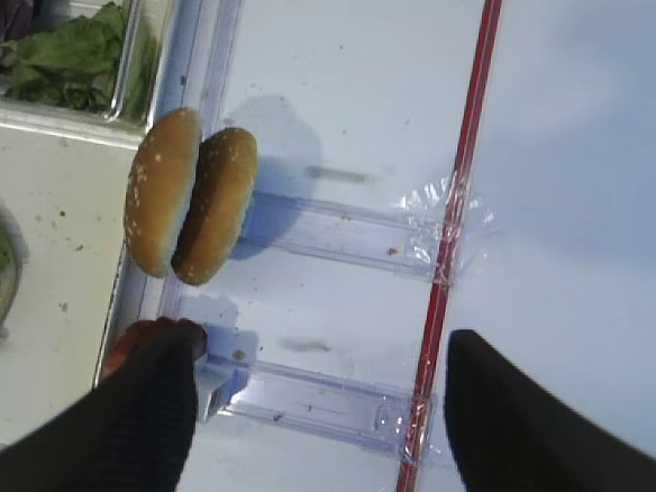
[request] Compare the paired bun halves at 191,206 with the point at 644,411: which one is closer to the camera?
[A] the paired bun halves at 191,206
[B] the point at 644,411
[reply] A
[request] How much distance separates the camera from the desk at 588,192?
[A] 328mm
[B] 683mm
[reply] A
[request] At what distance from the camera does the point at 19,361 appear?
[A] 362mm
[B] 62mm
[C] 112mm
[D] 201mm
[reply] A
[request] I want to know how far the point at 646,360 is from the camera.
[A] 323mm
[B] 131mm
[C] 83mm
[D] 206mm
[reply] A
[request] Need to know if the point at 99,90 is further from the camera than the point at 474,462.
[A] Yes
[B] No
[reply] A
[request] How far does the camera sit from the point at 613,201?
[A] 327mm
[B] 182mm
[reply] A
